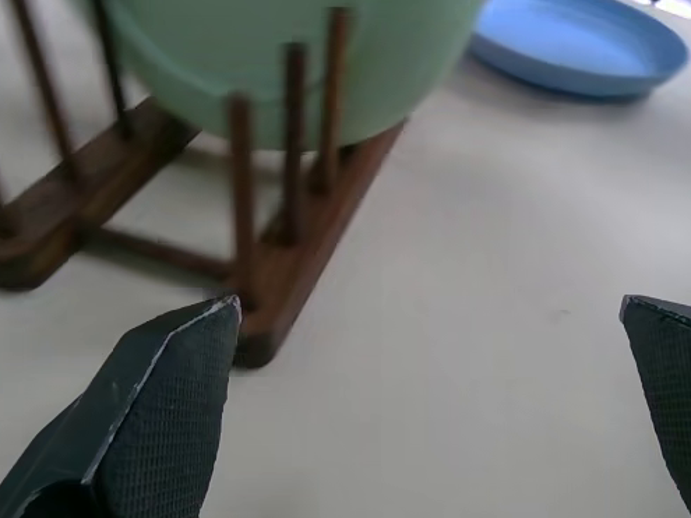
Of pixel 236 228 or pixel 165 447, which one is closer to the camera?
pixel 165 447

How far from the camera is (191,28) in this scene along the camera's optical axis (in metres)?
0.20

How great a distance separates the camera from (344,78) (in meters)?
0.20

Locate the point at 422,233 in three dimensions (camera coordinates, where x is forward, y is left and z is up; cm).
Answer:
(23.8, -3.3, 1.1)

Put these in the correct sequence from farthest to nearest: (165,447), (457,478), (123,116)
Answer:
1. (123,116)
2. (457,478)
3. (165,447)

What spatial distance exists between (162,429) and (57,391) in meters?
0.12

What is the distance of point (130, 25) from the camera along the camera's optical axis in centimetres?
21.0

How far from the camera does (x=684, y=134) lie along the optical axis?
0.34 metres

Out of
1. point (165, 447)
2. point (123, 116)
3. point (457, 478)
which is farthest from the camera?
point (123, 116)

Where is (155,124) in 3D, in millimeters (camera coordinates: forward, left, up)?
(245, 82, 58)

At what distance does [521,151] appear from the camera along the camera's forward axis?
0.30 metres

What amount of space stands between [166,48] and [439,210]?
0.13 m

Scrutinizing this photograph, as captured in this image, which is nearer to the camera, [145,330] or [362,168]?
[145,330]

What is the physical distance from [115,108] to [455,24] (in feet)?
0.45

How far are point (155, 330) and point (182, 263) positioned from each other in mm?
126

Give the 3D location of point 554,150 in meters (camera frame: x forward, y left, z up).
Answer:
(0.302, -0.117, 0.061)

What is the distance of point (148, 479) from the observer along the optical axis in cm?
6.6

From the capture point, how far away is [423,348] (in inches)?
7.57

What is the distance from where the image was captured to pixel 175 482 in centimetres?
7.3

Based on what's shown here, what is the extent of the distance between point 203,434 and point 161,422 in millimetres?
15

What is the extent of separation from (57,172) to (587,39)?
392mm

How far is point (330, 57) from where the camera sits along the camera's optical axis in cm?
18.4
